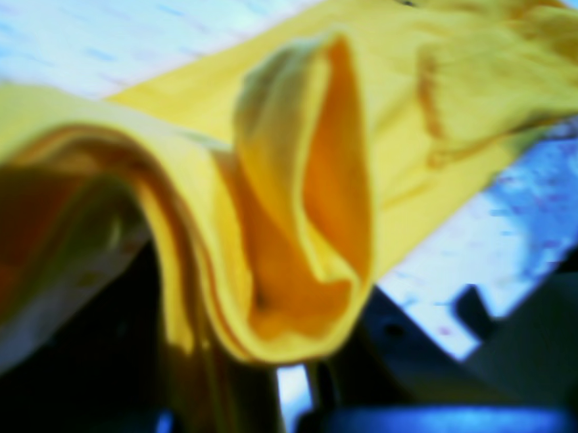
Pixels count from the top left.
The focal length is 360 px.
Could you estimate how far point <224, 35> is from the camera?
26.1cm.
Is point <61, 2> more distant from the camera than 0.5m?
No.
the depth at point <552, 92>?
37.8cm.
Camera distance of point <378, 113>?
29.7cm.
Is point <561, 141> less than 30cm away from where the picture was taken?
No.
